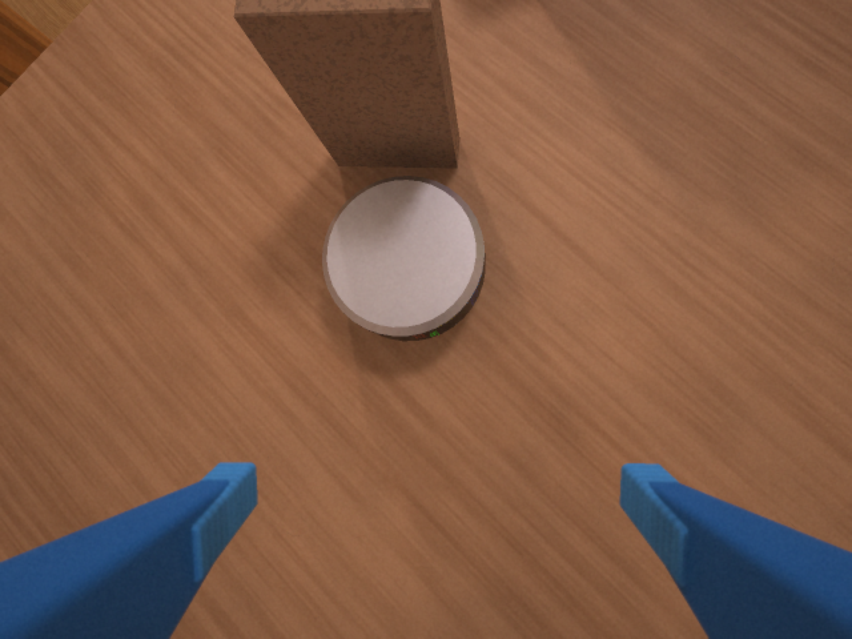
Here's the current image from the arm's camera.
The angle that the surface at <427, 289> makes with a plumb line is 90°.
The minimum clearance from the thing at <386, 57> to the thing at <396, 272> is 18mm.
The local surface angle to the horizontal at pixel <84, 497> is 0°.
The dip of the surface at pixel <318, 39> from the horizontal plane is 90°.
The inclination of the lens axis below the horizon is 79°.
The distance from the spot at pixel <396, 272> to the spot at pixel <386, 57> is 97mm.
